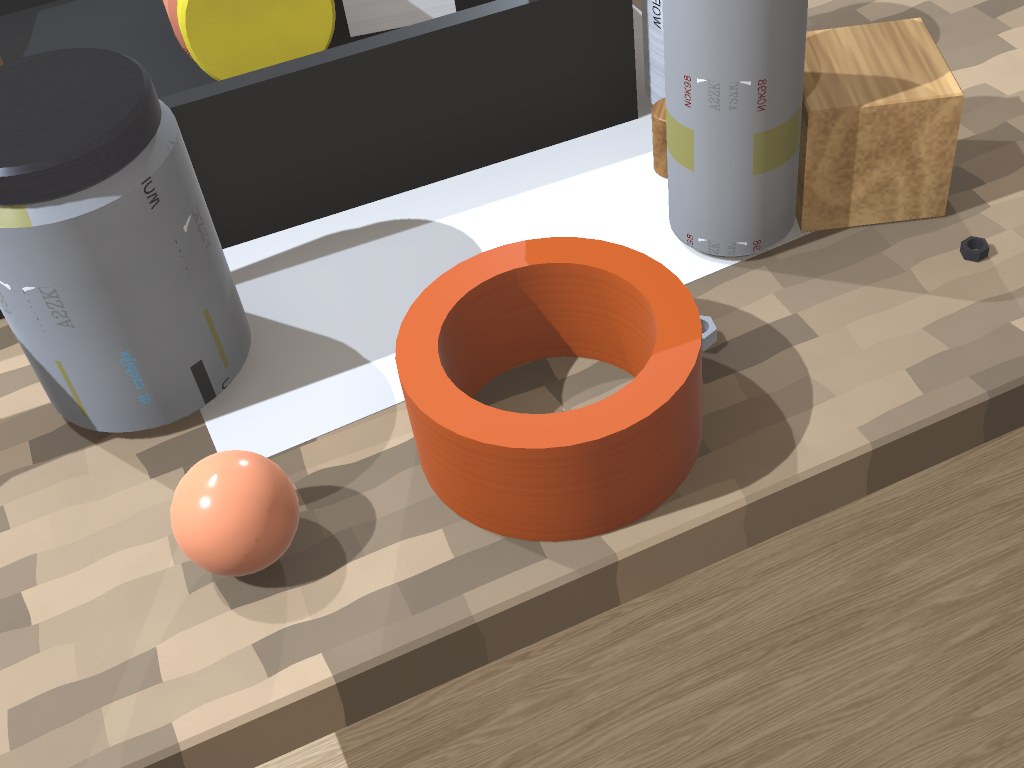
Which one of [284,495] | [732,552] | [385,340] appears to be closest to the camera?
[284,495]

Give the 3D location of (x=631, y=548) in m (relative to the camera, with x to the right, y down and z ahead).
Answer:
(0.040, 0.056, 0.420)

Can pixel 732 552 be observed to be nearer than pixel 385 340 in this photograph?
Yes

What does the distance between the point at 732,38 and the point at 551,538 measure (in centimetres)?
18.8

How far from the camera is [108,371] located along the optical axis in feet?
1.493

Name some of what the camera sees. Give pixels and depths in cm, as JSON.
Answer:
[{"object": "block", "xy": [875, 126], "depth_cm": 48.8}, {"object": "nut", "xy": [972, 245], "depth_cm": 50.5}]

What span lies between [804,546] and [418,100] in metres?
0.753

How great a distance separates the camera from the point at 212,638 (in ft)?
1.356

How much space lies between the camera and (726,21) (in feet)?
1.437

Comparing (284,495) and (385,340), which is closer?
(284,495)

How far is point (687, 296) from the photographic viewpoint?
433mm

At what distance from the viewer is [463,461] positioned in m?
0.409

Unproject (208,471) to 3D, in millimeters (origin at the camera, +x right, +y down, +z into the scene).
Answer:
(-100, 29, 409)

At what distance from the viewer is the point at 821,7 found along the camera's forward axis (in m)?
0.652

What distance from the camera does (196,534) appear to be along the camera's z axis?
40.4 cm

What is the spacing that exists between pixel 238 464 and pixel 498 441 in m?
0.088

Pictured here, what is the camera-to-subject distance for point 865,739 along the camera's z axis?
1.029 metres

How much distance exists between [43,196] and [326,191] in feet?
0.574
